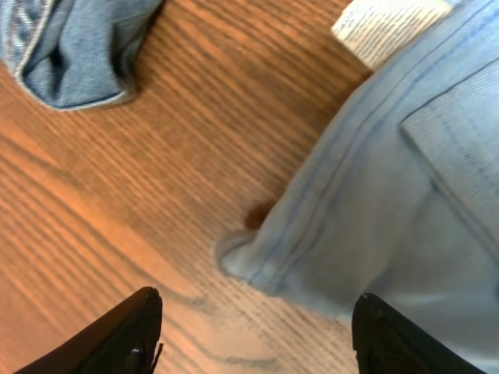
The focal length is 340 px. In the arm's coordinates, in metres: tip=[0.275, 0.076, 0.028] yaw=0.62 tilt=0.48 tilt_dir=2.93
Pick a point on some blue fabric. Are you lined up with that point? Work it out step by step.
Blue fabric: at (430, 216)
Going straight down, the gripper lands at: (284, 271)
Offset right in the picture ≈ 0.047 m
Offset up in the picture ≈ 0.023 m
Picture right, in the arm's axes = (cos(yaw), sin(yaw)) = (cos(0.62), sin(0.62)) = (0.814, 0.581)
Picture up, in the arm's axes = (-sin(yaw), cos(yaw)) = (-0.581, 0.814)
Move = offset right * picture right + offset up * picture up = 0.047 * (0.814, 0.581) + 0.023 * (-0.581, 0.814) = (0.025, 0.046) m
Goal = tip + move = (0.275, 0.076) + (0.025, 0.046) = (0.300, 0.122) m
Distance to move = sqrt(0.025^2 + 0.046^2) = 0.052 m
Lined up (within 0.02 m)? 0.052 >= 0.02, so no
